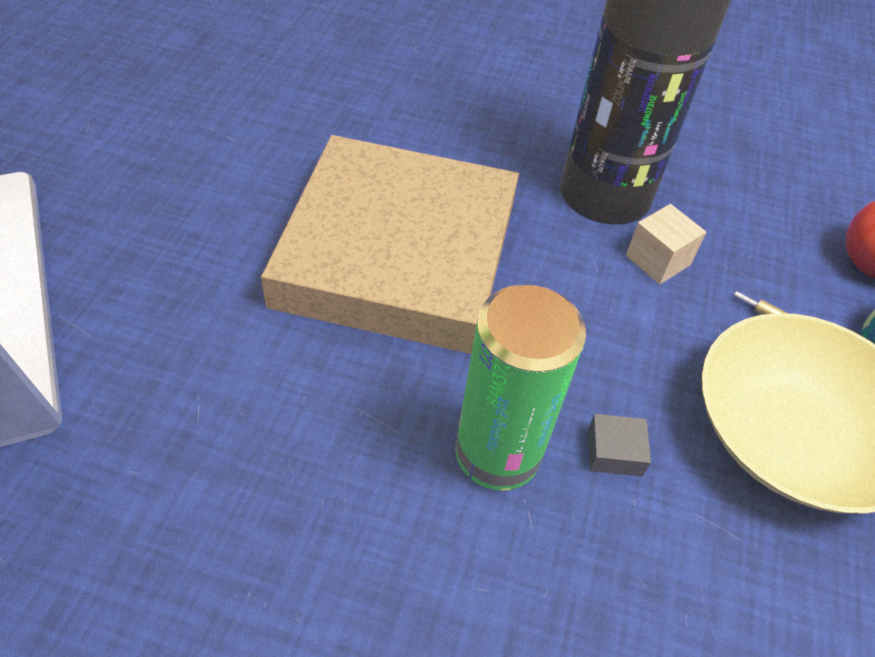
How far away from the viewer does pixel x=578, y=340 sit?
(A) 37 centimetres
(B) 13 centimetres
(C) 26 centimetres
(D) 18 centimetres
(A)
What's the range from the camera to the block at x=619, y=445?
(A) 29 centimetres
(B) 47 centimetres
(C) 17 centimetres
(B)
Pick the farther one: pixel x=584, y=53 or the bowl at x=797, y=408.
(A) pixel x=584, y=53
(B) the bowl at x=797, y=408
(A)
